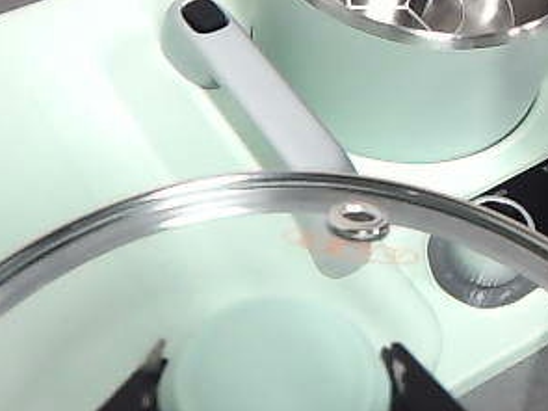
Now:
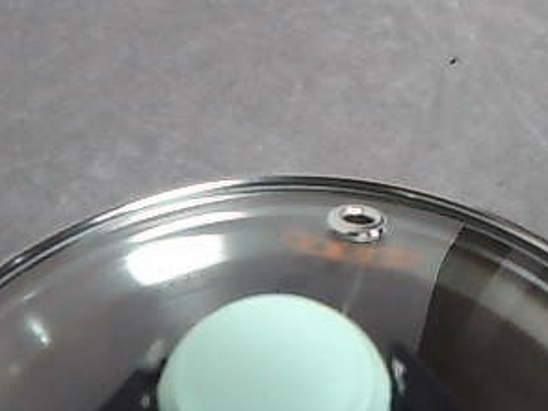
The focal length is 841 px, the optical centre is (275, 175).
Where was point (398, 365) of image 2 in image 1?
on the gripper
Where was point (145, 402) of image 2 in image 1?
on the gripper
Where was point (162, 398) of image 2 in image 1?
on the gripper
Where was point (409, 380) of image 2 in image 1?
on the gripper
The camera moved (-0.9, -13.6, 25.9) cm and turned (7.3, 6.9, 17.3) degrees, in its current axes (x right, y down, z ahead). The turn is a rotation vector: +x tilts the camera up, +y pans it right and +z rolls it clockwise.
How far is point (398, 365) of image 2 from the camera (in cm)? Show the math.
Match in image 1: it moves with the camera, so can't triangulate
Depth ≈ 11.1 cm
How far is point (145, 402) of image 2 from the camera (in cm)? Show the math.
Match in image 1: it moves with the camera, so can't triangulate
Depth ≈ 10.3 cm
